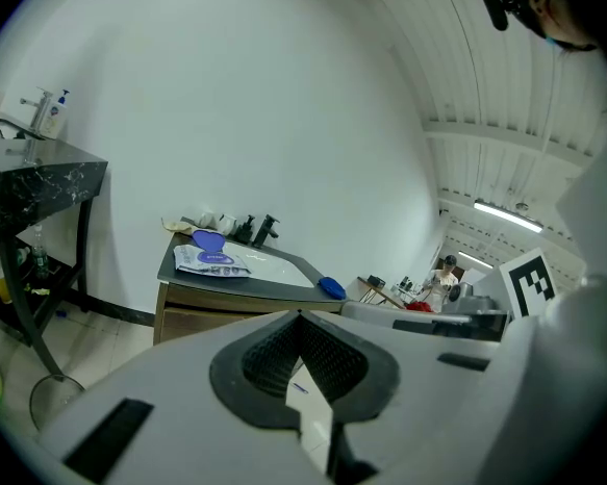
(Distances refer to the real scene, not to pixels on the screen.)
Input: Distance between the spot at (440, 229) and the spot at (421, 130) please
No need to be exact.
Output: Roughly 11ft
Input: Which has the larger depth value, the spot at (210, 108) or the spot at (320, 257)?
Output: The spot at (320, 257)
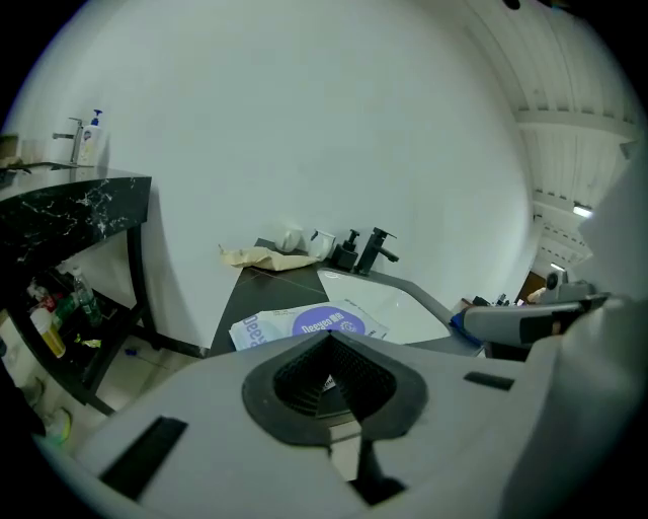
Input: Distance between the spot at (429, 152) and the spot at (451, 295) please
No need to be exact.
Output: Roughly 4ft
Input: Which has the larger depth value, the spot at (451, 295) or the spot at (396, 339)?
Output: The spot at (451, 295)
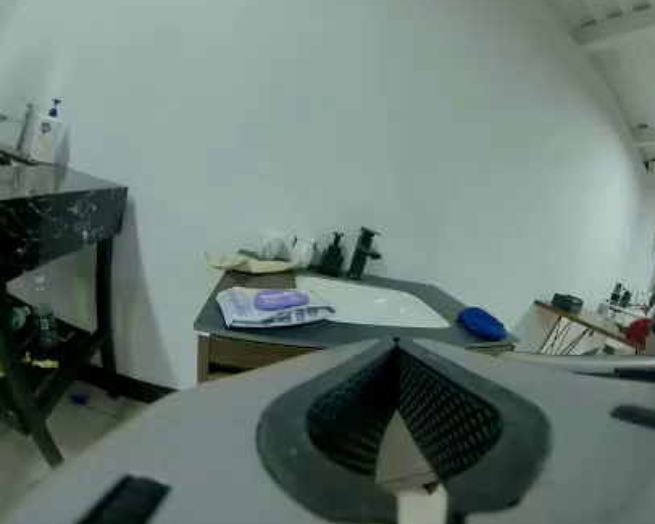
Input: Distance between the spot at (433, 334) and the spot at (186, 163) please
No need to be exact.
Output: Roughly 3ft
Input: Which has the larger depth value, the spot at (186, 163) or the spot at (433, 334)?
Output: The spot at (186, 163)
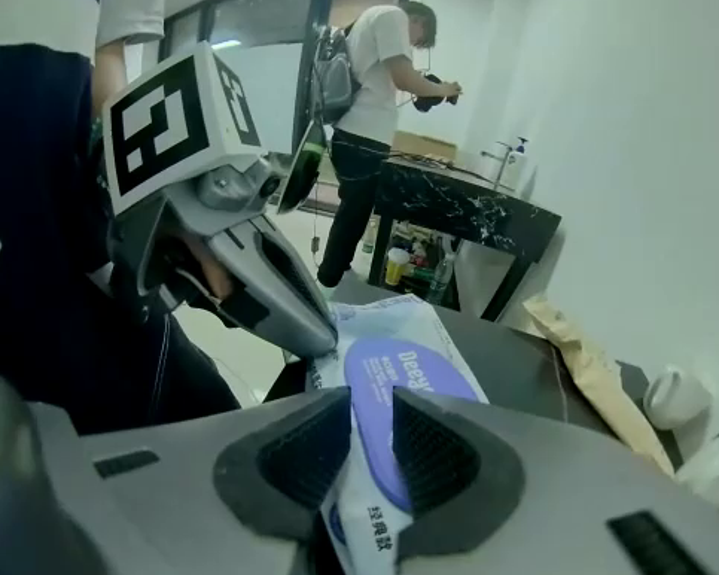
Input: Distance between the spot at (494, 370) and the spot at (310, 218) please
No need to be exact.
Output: Roughly 7ft
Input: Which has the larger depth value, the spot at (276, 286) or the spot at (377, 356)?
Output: The spot at (377, 356)
